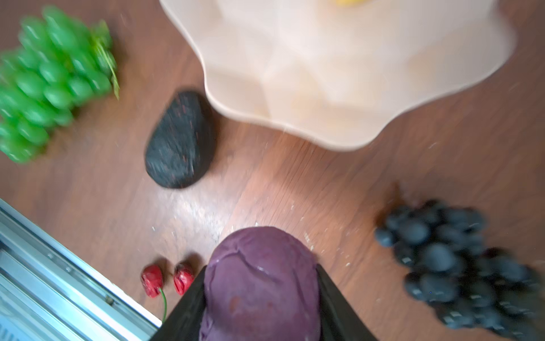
quick check: the purple round fruit or pixel (237,195) closer to cam? Answer: the purple round fruit
Depth reading at pixel (285,143)? Measure in cm. Answer: approx. 20.3 cm
Using depth, how far is pixel (104,233) from pixel (375,298)? Measure in cm. Answer: approx. 31.9 cm
